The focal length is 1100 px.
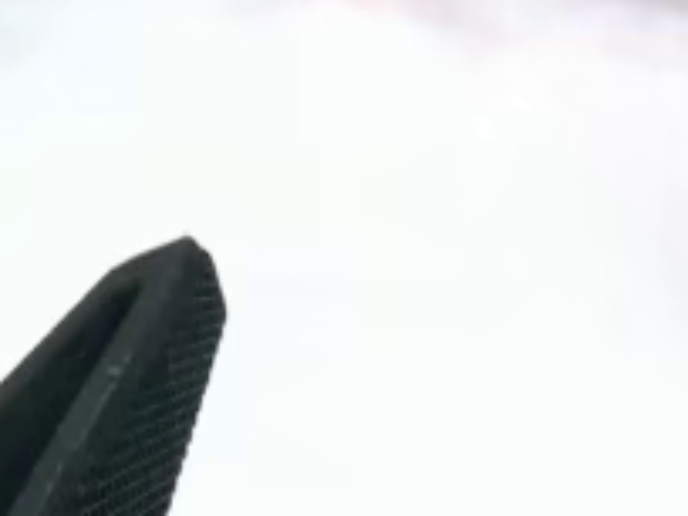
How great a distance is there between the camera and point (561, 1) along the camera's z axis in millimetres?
506

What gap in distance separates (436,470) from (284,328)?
0.224 feet

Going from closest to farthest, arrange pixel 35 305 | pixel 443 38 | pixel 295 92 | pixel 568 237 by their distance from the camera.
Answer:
pixel 35 305
pixel 568 237
pixel 295 92
pixel 443 38

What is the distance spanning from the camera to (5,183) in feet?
1.247

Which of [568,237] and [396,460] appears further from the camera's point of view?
[568,237]

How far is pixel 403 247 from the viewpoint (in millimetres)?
363

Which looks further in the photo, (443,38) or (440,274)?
(443,38)

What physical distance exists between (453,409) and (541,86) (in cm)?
18.5

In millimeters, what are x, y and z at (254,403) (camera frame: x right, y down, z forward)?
(-23, 40, 309)

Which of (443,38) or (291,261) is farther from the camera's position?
(443,38)

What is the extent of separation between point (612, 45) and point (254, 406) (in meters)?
0.260

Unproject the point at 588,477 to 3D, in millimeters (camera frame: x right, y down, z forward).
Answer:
(67, 60, 290)

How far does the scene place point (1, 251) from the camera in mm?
353

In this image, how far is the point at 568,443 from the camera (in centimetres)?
29.9

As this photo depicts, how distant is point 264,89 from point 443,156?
0.250 feet

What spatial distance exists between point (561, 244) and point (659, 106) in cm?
10.8

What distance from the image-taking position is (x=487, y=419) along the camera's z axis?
0.305m

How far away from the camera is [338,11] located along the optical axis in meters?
0.485

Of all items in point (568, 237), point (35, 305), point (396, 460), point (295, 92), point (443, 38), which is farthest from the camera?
point (443, 38)

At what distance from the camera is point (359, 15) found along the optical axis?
1.586ft

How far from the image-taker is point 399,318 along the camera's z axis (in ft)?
1.103

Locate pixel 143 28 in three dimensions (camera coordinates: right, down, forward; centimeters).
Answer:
(-7.5, -8.9, 46.1)

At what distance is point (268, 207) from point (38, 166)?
7.6cm
